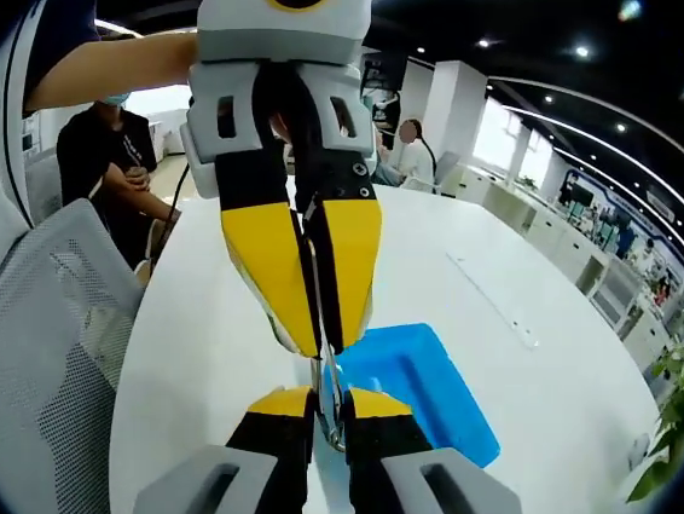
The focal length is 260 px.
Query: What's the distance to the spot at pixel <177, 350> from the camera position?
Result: 8.8 inches.
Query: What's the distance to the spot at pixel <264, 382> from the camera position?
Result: 8.8 inches.
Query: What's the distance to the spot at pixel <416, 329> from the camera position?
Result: 10.4 inches.
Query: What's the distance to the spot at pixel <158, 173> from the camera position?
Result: 106.1 inches.
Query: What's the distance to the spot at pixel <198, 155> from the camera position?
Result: 2.8 inches.
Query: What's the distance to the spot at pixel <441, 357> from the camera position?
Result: 9.3 inches.
